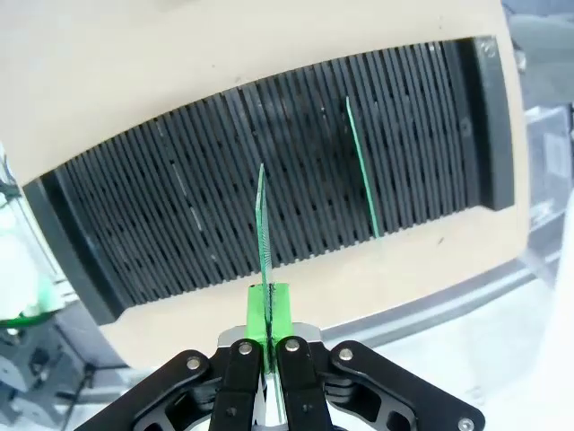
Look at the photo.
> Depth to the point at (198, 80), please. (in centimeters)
27.1
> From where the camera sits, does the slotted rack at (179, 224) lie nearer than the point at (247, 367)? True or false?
false
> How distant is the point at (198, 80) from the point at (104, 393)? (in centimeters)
216.5
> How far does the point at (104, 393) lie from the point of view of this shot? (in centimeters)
165.8
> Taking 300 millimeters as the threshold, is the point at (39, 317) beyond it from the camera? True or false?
true
